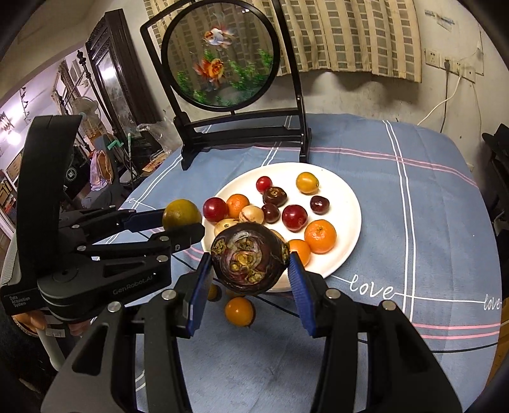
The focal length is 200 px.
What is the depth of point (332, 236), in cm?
24.0
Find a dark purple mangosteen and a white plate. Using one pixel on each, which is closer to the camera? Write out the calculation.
Dark purple mangosteen: pixel (250, 257), depth ≈ 10.5 cm
White plate: pixel (350, 206), depth ≈ 27.7 cm
Compare the depths: 10.5 < 27.7
Answer: dark purple mangosteen
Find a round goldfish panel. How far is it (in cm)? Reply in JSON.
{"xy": [219, 54], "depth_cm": 33.0}
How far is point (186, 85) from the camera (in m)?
0.411
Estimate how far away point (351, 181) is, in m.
0.333
